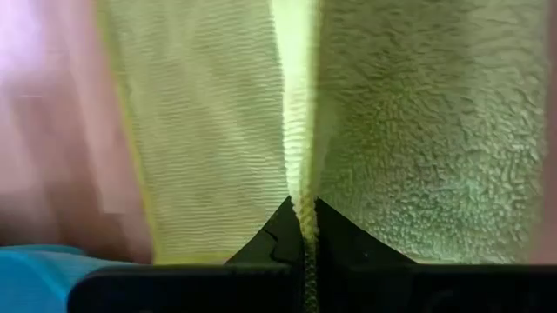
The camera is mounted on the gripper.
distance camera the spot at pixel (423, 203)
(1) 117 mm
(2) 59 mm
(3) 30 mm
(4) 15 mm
1

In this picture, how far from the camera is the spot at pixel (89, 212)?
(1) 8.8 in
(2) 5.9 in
2

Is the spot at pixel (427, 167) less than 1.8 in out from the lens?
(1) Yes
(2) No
2

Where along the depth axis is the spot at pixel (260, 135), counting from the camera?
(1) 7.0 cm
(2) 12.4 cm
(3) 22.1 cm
2

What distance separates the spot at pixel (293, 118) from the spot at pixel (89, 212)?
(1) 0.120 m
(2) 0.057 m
1

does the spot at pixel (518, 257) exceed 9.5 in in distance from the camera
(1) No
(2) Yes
1

